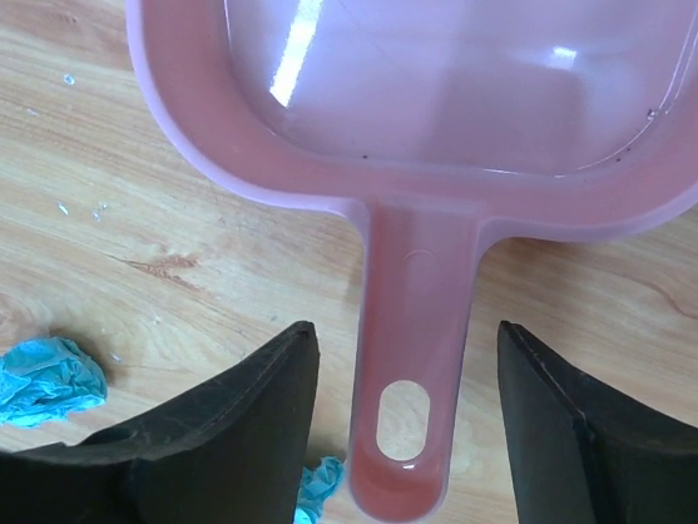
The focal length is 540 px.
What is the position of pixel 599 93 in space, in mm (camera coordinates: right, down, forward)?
(65, -44, 133)

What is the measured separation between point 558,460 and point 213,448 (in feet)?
0.18

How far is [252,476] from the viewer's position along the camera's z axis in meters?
0.09

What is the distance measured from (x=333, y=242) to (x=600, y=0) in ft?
0.31

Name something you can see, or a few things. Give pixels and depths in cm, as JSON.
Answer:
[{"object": "dustpan handle", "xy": [409, 350], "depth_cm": 13.1}]

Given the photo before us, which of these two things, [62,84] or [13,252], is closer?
[62,84]

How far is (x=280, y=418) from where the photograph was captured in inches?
4.31

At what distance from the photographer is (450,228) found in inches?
4.75

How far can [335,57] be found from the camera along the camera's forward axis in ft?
0.47

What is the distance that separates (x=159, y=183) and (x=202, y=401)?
9.4cm

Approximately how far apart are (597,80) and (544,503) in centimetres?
10.2

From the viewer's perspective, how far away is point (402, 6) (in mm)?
135

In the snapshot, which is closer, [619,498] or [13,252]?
[619,498]

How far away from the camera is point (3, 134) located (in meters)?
0.17

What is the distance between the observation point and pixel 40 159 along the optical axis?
0.17 metres

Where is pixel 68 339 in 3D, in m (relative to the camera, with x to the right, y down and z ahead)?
(-0.098, 0.027, 0.200)

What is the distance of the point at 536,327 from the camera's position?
0.16 m

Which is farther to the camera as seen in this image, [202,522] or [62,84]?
[62,84]
